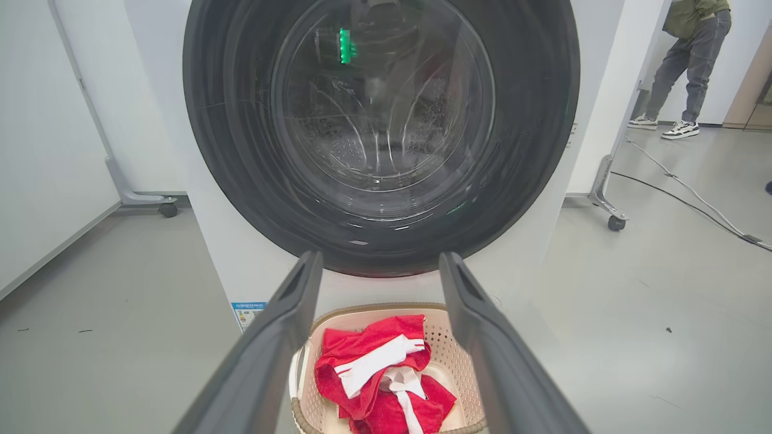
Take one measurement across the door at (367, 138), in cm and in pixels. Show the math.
Real size ~ 44.9 cm
Edges: (195, 138), (567, 138)
Apparent size = 567 - 195 = 372 px
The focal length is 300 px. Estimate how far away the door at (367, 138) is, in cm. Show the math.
Depth = focal length * real size / apparent size = 300 * 44.9 / 372 = 36.2 cm
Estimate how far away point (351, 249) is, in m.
0.429
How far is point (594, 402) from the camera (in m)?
0.494
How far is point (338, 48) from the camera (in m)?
0.364
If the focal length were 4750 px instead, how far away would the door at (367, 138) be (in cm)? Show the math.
Depth = focal length * real size / apparent size = 4750 * 44.9 / 372 = 573.3 cm
